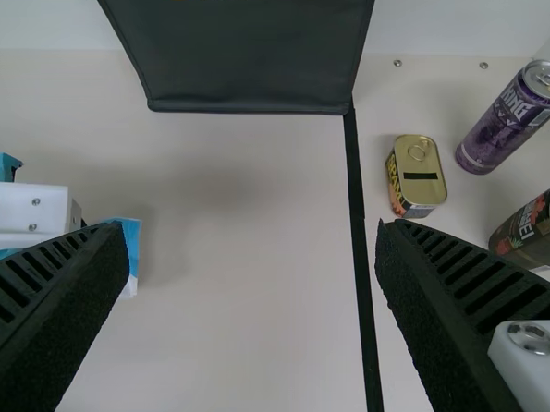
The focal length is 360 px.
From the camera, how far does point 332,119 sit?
53.6 cm

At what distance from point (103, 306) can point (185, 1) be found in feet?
1.240

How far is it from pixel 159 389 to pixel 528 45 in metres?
0.725

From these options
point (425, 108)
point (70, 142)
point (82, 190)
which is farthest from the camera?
point (425, 108)

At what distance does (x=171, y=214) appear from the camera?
47.0 centimetres

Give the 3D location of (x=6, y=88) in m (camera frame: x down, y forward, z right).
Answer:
(-0.181, 0.554, -0.412)

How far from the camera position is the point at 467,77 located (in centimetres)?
57.7

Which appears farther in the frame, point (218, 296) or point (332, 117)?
point (332, 117)

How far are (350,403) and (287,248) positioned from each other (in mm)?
183

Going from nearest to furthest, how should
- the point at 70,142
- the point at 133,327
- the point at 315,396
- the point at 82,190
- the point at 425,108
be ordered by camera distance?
the point at 315,396 < the point at 133,327 < the point at 82,190 < the point at 70,142 < the point at 425,108

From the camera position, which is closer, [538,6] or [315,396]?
[315,396]

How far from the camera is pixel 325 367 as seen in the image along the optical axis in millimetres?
395

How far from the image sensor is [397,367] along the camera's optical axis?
1.298ft

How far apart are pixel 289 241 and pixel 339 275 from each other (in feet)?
0.242

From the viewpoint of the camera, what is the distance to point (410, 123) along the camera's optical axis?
53.6cm

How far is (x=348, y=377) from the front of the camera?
0.391 meters

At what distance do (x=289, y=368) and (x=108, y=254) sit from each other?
343 millimetres

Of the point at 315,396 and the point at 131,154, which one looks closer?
the point at 315,396

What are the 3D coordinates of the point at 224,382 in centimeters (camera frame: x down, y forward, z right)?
(19.0, 38.8, -5.5)

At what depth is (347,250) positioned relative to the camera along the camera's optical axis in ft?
1.483

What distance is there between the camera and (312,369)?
1.294ft

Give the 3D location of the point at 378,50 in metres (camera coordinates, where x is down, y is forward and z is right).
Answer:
(-0.256, 0.592, 0.170)

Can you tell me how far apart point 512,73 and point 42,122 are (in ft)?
2.407
